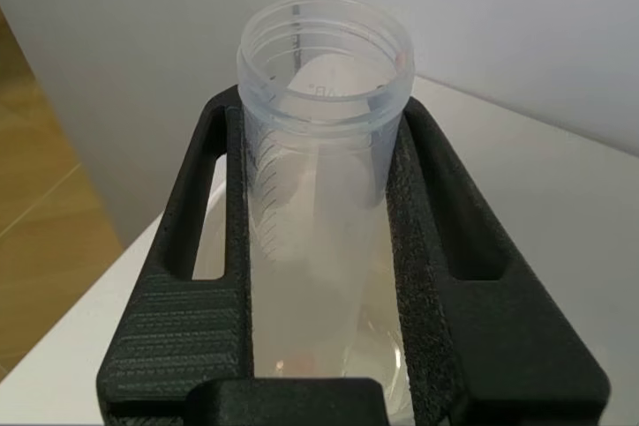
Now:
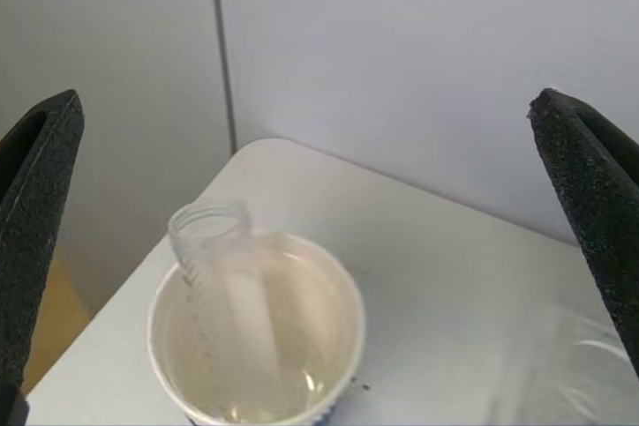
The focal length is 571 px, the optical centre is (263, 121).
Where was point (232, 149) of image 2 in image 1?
[292, 74]
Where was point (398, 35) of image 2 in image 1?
out of view
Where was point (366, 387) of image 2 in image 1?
hidden
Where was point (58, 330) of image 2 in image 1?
[99, 272]
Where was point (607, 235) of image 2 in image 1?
on the gripper
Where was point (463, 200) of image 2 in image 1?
[588, 135]
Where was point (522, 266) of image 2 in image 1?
out of view
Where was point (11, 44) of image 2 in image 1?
out of view
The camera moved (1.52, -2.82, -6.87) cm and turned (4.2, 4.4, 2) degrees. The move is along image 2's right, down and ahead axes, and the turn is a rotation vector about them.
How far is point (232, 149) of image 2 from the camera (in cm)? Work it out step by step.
In image 1: (292, 74)
Lens distortion: small
Corrected for the turn = (292, 74) rotated by (-4.2, -4.4, -2) degrees = (247, 116)
Shift in y = 116 - 149 = -33 px
Pixels from centre = 116 - 121 = -5 px
Depth = (focal length * move down - pixels from centre * move ahead) / shift = (571 * (-2.82) - (-5) * (-6.87)) / (-33) = (-1610.22 - 34.35) / (-33) = -1644.57 / (-33) = 49.8 cm
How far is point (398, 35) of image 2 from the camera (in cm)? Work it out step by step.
In image 1: out of view, so can't triangulate
Estimated depth ~ 32.1 cm
